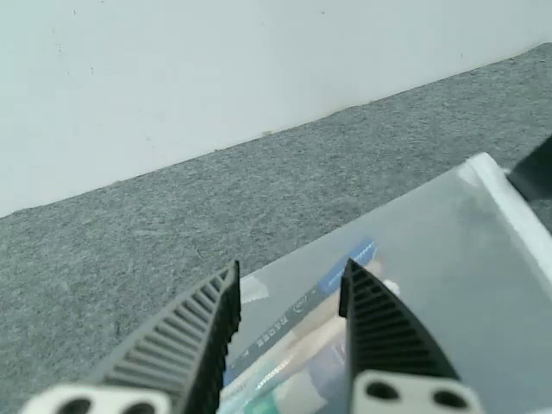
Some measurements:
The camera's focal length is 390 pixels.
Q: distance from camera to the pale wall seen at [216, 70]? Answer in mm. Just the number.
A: 446
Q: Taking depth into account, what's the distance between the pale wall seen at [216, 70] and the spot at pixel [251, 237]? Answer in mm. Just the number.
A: 211
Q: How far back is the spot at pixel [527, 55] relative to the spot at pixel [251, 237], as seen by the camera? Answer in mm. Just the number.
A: 215
